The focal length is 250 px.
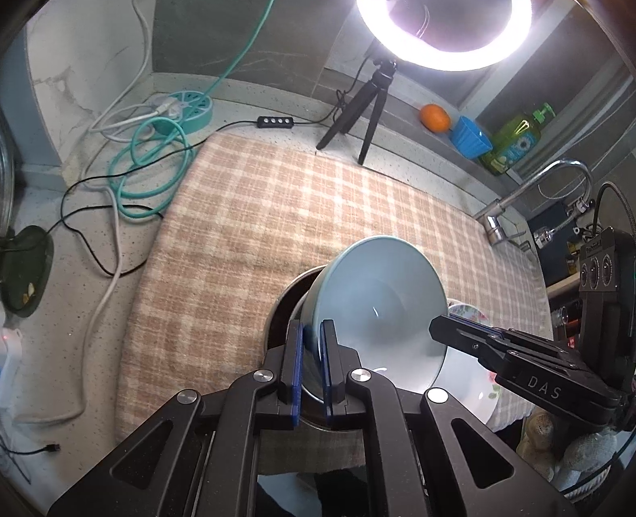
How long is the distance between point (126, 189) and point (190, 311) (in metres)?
0.218

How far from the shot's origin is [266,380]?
0.244ft

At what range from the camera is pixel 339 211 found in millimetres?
336

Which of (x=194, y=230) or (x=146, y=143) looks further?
(x=146, y=143)

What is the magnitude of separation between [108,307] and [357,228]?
0.336 m

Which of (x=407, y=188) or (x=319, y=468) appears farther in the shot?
(x=407, y=188)

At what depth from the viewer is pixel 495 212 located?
1.459 feet

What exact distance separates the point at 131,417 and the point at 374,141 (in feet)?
2.022

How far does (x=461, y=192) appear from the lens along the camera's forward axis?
1.899 ft

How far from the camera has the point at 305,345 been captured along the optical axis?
11.6cm

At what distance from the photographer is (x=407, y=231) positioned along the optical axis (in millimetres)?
372

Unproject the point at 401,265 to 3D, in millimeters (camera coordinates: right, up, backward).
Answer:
(56, -4, -161)

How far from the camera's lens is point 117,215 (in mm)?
240

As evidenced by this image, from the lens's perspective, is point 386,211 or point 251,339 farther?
point 386,211

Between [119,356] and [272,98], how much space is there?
0.497 metres

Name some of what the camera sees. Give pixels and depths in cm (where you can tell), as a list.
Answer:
- floral plate (474, 382): 26.2 cm
- table (74, 285)
- teal cable (134, 195)
- checked cloth (256, 221): 28.5 cm
- pale blue bowl (377, 305): 16.5 cm
- dark metal bowl (290, 293): 19.2 cm

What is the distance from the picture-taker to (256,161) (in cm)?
32.6

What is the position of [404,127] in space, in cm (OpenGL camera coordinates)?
(19.0, 28.6, -46.7)
